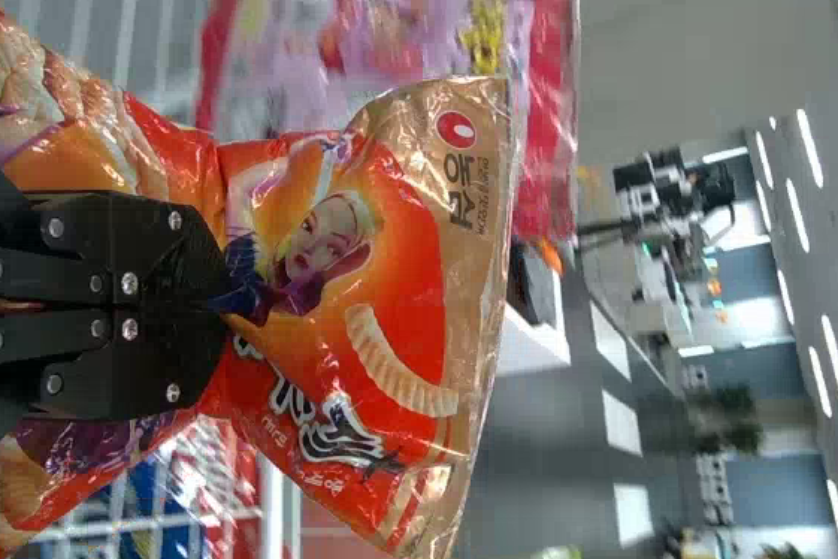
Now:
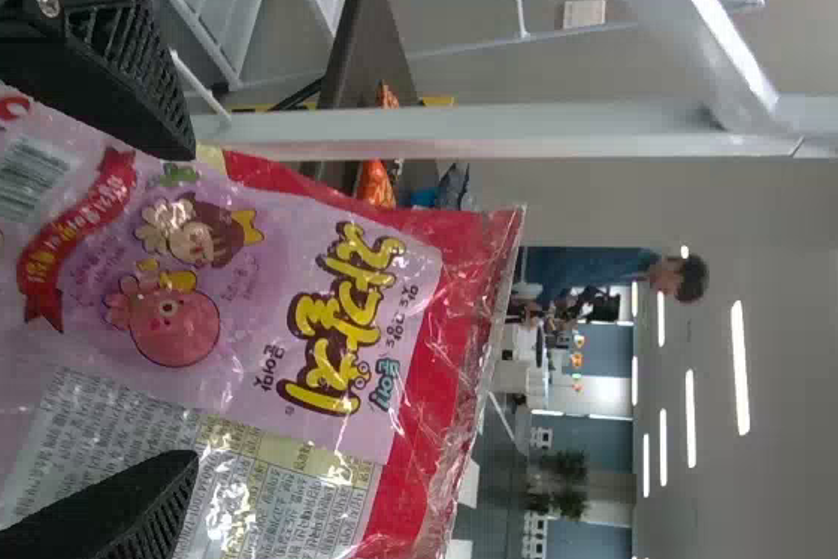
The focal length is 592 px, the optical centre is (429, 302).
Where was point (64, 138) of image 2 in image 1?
out of view
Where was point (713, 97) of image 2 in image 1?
out of view
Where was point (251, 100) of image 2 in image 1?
hidden
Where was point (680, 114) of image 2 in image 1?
out of view
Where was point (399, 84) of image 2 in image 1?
hidden
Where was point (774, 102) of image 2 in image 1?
out of view
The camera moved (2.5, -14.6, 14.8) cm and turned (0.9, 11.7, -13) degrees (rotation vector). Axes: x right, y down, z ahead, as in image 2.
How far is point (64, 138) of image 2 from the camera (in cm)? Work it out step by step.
In image 1: out of view, so can't triangulate
Depth ~ 19.2 cm
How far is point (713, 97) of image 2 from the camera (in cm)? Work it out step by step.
In image 1: out of view, so can't triangulate
Depth ~ 18.6 cm
